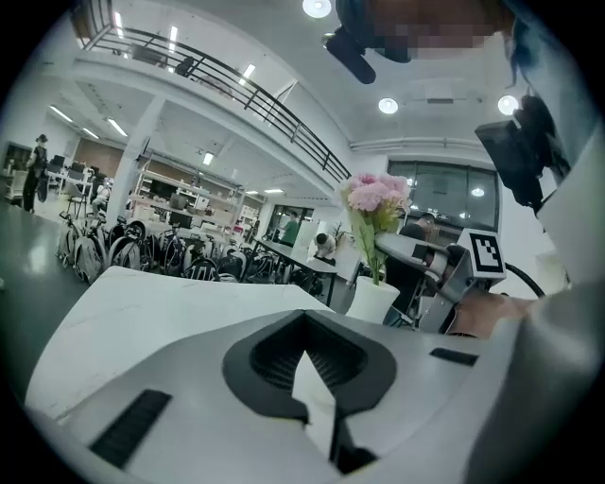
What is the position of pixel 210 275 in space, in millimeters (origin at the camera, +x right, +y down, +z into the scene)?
(-935, 348, 1295)

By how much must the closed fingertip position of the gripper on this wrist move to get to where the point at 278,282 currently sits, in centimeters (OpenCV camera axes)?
(-42.3, 66.6, 234.0)

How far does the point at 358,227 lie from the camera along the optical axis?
192mm

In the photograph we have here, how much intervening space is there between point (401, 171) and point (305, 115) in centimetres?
335.6

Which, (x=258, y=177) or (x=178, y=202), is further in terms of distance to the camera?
(x=258, y=177)

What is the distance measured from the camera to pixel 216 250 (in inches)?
83.48

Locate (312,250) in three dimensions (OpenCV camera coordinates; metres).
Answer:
(0.333, 0.269, 4.491)

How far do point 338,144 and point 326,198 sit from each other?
1.868 m

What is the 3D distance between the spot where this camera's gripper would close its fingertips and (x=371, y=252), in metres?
0.134

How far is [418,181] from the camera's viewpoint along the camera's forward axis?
11.209 feet

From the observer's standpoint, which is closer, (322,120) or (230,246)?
(230,246)

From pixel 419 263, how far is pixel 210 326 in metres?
0.382

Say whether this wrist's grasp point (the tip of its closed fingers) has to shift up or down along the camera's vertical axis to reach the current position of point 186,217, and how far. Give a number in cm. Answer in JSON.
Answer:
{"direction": "up", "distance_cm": 56.3}

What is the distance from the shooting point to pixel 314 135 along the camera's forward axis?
10.445 feet

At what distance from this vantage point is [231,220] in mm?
2576

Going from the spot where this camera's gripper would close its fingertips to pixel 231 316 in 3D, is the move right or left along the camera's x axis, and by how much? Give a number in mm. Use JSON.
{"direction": "left", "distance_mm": 182}

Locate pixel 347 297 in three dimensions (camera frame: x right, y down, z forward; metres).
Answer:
(1.041, 1.279, 3.065)

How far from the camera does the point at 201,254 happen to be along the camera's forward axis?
1401 millimetres

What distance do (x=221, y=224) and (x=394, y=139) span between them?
512.1 centimetres

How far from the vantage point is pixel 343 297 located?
302.0 cm

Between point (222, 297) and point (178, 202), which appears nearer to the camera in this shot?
point (222, 297)

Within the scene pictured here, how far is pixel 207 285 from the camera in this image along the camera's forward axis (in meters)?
0.386

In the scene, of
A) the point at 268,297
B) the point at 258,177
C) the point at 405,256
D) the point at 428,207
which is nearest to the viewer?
the point at 405,256

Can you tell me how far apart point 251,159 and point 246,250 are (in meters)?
2.399

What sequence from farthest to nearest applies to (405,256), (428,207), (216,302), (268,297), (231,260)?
(428,207), (231,260), (268,297), (216,302), (405,256)

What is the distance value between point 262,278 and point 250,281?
0.253 m

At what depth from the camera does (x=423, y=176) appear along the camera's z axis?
332.6 centimetres
